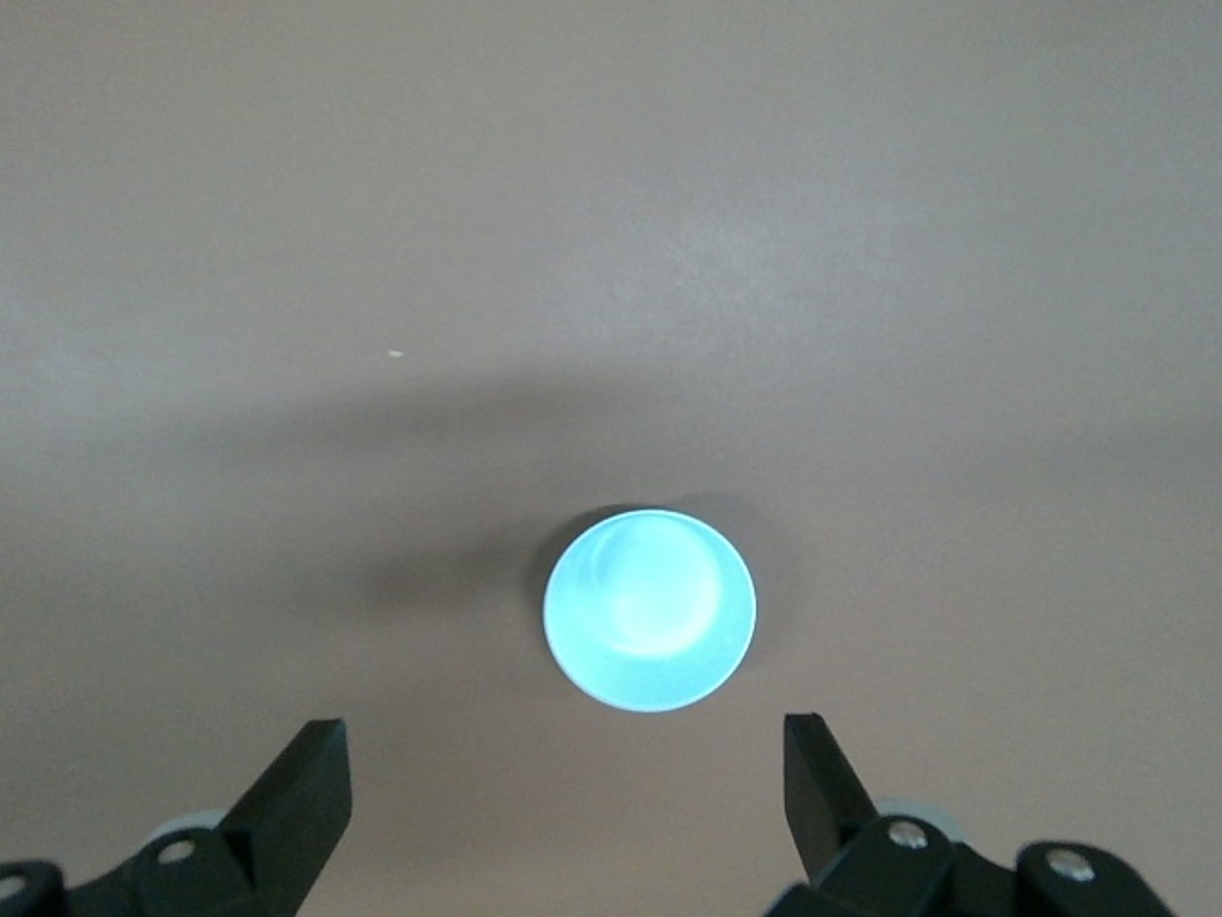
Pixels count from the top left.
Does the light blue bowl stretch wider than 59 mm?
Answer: yes
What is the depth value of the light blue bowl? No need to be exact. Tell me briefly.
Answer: 462 mm from the camera.
